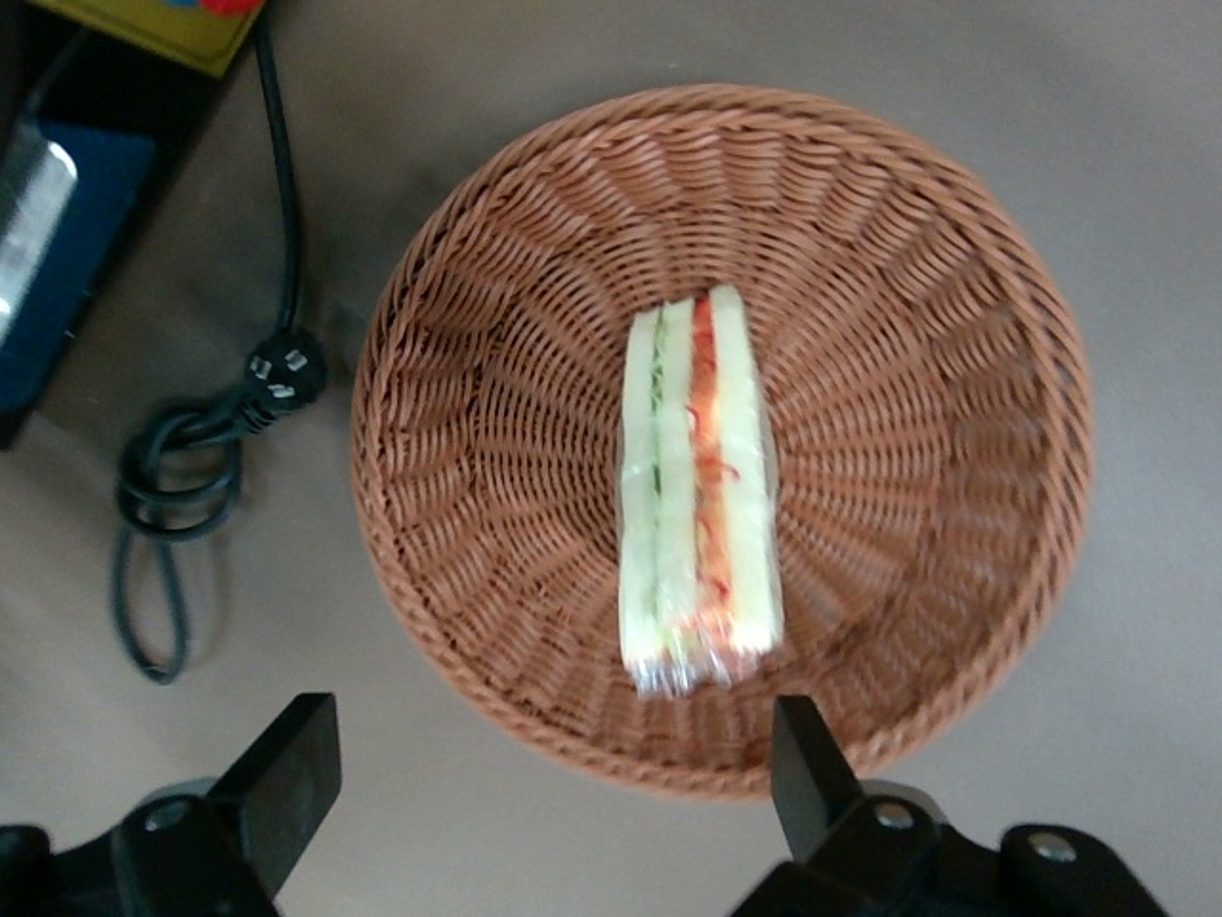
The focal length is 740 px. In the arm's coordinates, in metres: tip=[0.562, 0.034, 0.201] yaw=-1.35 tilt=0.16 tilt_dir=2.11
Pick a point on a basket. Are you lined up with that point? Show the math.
Basket: at (478, 631)
Where the gripper would land: (617, 571)
Gap right in the picture ≈ -0.077 m
Gap up in the picture ≈ -0.061 m
Picture right, in the arm's axes = (cos(yaw), sin(yaw)) = (cos(-1.35), sin(-1.35)) = (0.219, -0.976)
Picture up, in the arm's axes = (-sin(yaw), cos(yaw)) = (0.976, 0.219)
Move = gap right × picture right + gap up × picture up = -0.077 × (0.219, -0.976) + (-0.061) × (0.976, 0.219) = (-0.076, 0.062) m
Goal = tip + move = (0.562, 0.034) + (-0.076, 0.062) = (0.486, 0.096) m
Length of the move = √((-0.076)² + 0.062²) = 0.098 m
Lined up (within 0.02 m)? 0.098 ≥ 0.02, so no
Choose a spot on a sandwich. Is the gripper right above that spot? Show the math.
Sandwich: at (699, 486)
Where the gripper would land: (617, 571)
Gap right in the picture ≈ 0.026 m
Gap up in the picture ≈ 0.025 m
Picture right, in the arm's axes = (cos(yaw), sin(yaw)) = (cos(-1.35), sin(-1.35)) = (0.219, -0.976)
Picture up, in the arm's axes = (-sin(yaw), cos(yaw)) = (0.976, 0.219)
Move = gap right × picture right + gap up × picture up = 0.026 × (0.219, -0.976) + 0.025 × (0.976, 0.219) = (0.030, -0.020) m
Goal = tip + move = (0.562, 0.034) + (0.030, -0.020) = (0.592, 0.014) m
Length of the move = √(0.030² + (-0.020)²) = 0.036 m
Lined up (within 0.02 m)? 0.036 ≥ 0.02, so no
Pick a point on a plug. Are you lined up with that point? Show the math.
Plug: at (189, 438)
Where the gripper would land: (617, 571)
Gap right in the picture ≈ -0.232 m
Gap up in the picture ≈ 0.022 m
Picture right, in the arm's axes = (cos(yaw), sin(yaw)) = (cos(-1.35), sin(-1.35)) = (0.219, -0.976)
Picture up, in the arm's axes = (-sin(yaw), cos(yaw)) = (0.976, 0.219)
Move = gap right × picture right + gap up × picture up = -0.232 × (0.219, -0.976) + 0.022 × (0.976, 0.219) = (-0.029, 0.231) m
Goal = tip + move = (0.562, 0.034) + (-0.029, 0.231) = (0.533, 0.265) m
Length of the move = √((-0.029)² + 0.231²) = 0.233 m
Lined up (within 0.02 m)? 0.233 ≥ 0.02, so no
